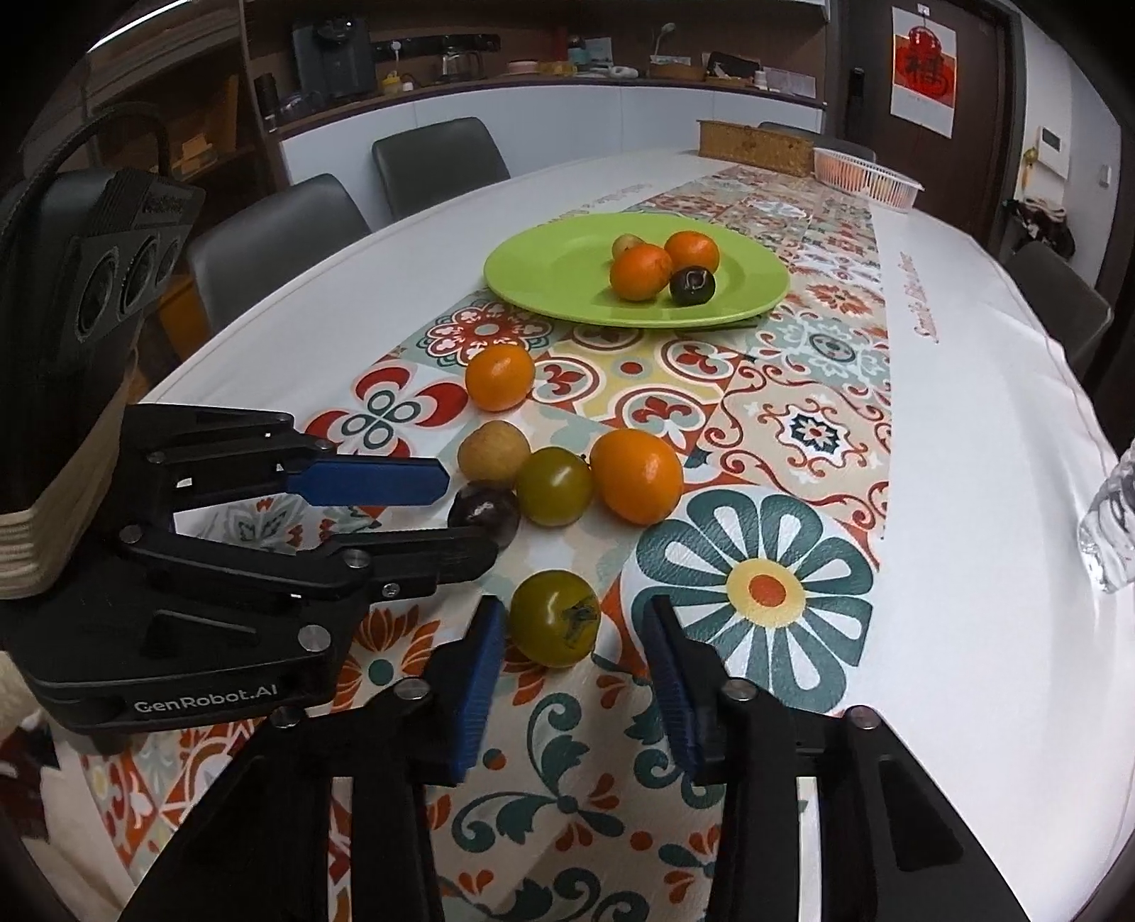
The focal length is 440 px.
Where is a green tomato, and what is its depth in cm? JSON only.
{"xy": [553, 613], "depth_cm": 11.7}
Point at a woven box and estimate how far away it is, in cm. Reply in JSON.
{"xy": [750, 145], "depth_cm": 67.7}
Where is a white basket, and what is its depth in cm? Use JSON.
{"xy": [841, 171], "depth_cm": 59.2}
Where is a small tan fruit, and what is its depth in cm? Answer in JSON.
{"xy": [494, 450], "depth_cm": 15.8}
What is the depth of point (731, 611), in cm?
13.5
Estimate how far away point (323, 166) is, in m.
0.670
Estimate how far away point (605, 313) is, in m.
0.228
